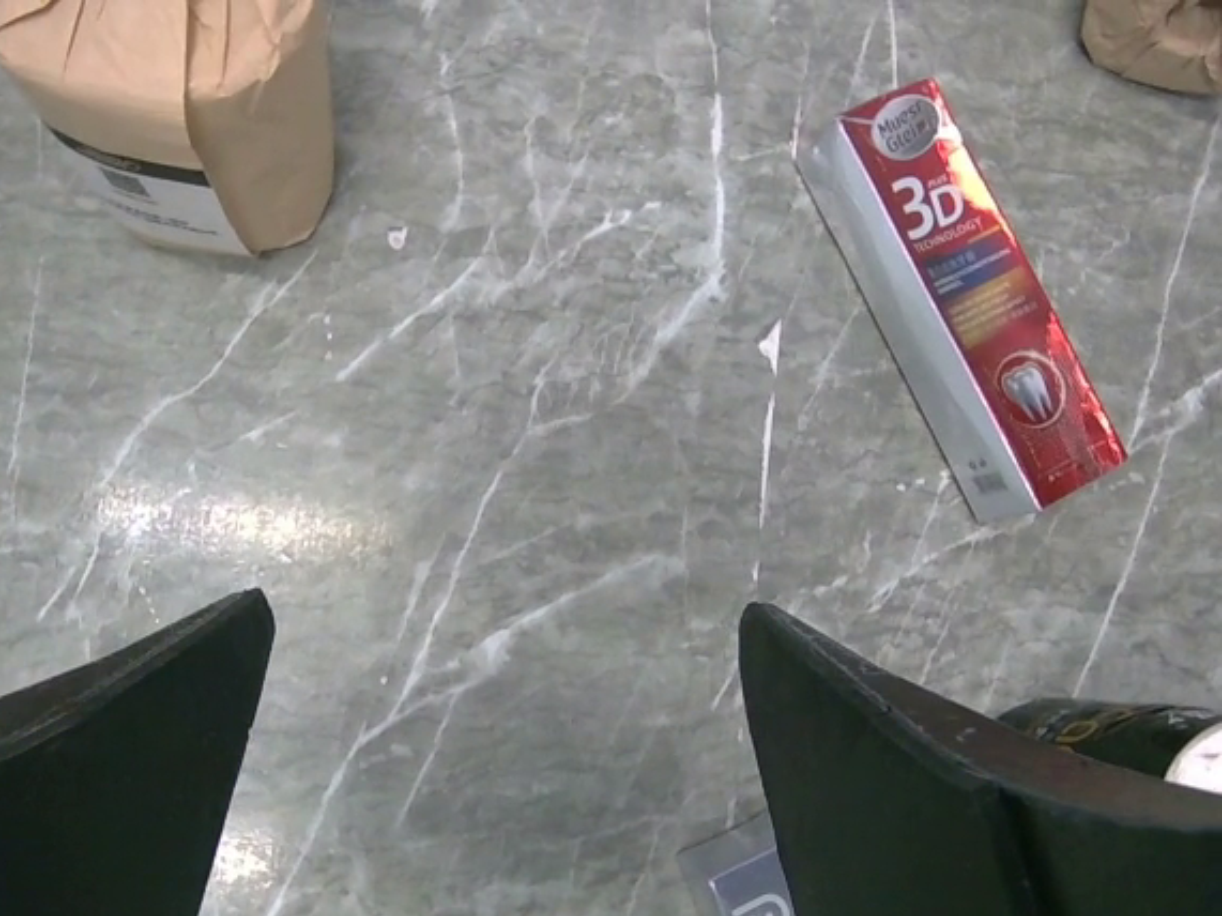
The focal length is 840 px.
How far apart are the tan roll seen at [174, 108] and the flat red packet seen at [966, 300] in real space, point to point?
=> 0.322 meters or so.
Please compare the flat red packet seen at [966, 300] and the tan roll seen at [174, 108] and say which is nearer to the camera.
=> The tan roll is closer.
